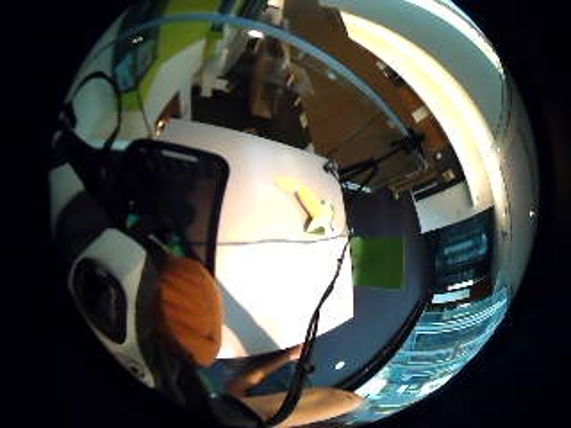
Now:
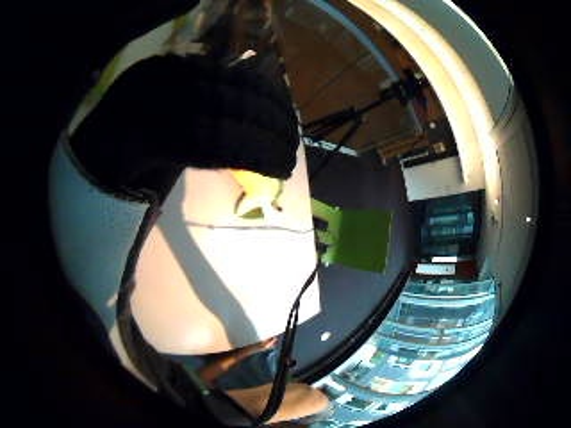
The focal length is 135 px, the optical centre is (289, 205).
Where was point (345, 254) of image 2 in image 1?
[366, 276]
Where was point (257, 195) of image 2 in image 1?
[320, 218]
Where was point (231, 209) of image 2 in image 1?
[301, 228]
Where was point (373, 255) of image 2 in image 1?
[391, 274]
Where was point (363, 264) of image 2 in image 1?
[382, 283]
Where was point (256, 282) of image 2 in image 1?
[311, 281]
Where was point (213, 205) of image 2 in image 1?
[289, 224]
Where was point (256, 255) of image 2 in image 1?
[312, 261]
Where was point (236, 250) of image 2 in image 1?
[301, 255]
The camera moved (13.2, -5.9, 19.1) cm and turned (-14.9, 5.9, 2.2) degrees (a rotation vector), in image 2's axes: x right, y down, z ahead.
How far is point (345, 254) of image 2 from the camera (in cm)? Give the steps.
In image 1: (366, 276)
Lens distortion: too large to triangulate
Depth by eye ~ 85.6 cm
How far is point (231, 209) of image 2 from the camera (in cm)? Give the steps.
In image 1: (301, 228)
Lens distortion: small
With the camera's turn undone = (301, 228) rotated by (14.9, -5.9, -2.2) degrees = (287, 192)
Parallax in x = 287 - 231 = 56 px
Pixels from centre = 287 - 289 = -2 px
Depth = (focal length * move right - pixels from centre * move ahead) / parallax = (135 * 13.2 - (-2) * 19.1) / 56 = (1782 - (-38.2)) / 56 = 1820.2 / 56 = 32.5 cm
